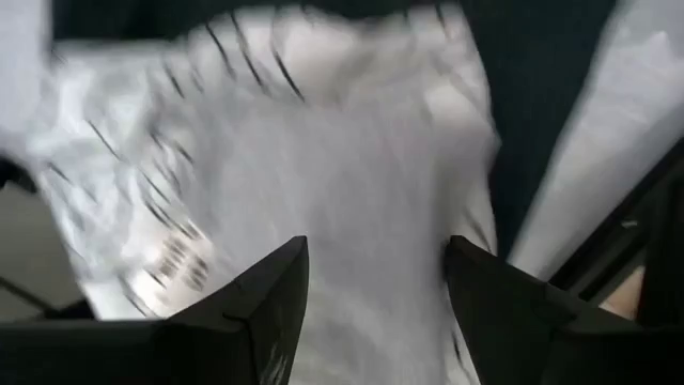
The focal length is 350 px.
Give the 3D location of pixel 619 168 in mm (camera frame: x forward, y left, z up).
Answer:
(176, -144, 13)

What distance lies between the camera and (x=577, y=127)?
0.175 metres

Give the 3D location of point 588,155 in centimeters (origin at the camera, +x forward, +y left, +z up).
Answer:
(17.8, -12.9, 2.0)

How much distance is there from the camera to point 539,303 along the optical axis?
6.4 centimetres

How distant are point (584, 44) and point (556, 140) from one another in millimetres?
47

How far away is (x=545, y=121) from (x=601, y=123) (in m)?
0.026

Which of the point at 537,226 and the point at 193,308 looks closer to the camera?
the point at 193,308

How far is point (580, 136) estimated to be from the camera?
0.176 meters

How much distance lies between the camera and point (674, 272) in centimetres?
16.1

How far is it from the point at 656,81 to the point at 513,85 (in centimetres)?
6.2

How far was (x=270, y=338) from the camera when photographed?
0.069m

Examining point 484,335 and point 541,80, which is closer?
point 484,335

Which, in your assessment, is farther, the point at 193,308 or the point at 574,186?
the point at 574,186

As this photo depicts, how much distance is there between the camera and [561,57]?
0.551ft

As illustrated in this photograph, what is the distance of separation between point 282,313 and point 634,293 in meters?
0.208

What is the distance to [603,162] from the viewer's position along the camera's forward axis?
0.582 ft

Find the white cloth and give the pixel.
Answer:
[321, 160]

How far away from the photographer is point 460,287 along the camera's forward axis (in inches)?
3.64
